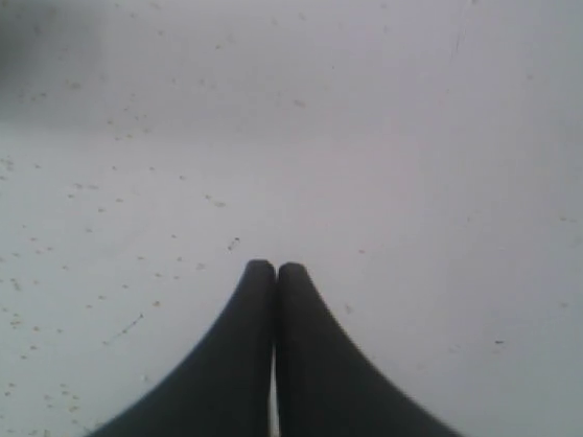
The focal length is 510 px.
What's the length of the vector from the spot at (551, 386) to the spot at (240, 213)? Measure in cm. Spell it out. eighteen centimetres
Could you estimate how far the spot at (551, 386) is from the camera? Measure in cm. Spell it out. twenty-seven centimetres
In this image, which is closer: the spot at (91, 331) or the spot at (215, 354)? the spot at (215, 354)
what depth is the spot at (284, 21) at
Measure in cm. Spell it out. twenty-eight centimetres
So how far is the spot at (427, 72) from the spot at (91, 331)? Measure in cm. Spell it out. twenty-two centimetres
